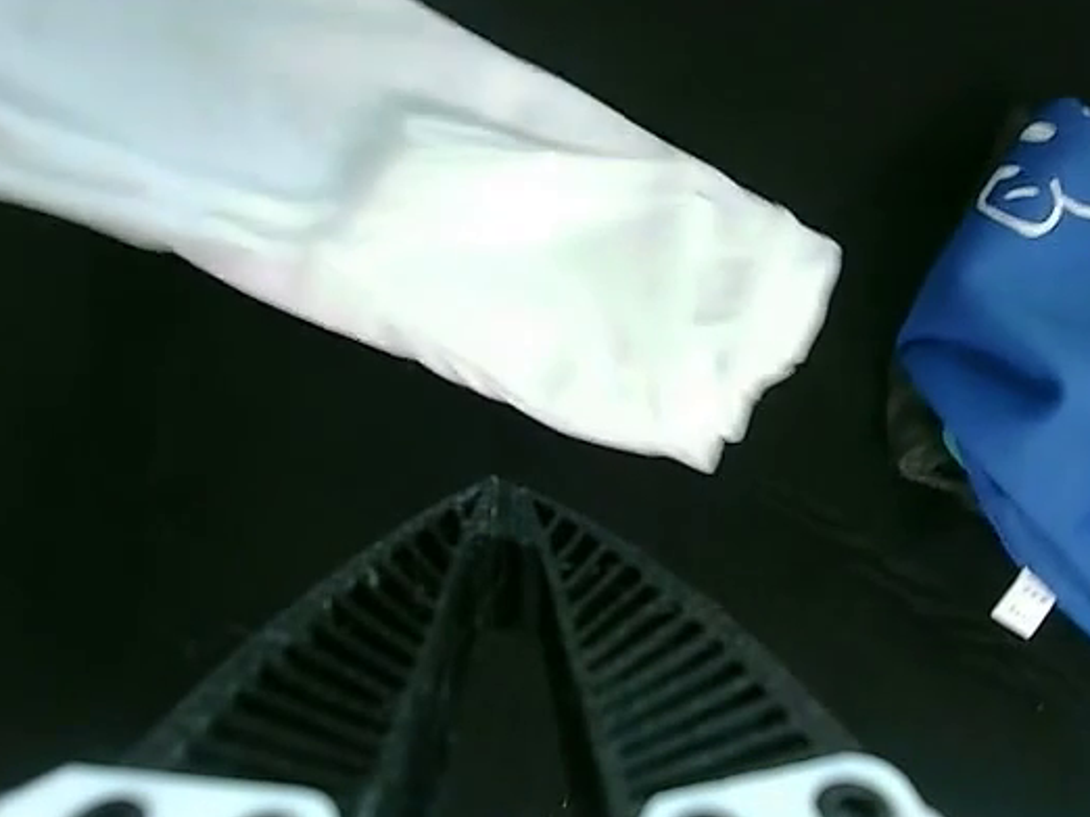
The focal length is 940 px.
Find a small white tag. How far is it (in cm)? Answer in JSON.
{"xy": [1028, 598], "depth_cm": 29.8}
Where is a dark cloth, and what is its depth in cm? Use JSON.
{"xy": [143, 456], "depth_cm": 30.1}
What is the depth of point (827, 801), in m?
0.079
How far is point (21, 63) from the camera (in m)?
0.306
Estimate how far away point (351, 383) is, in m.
0.313
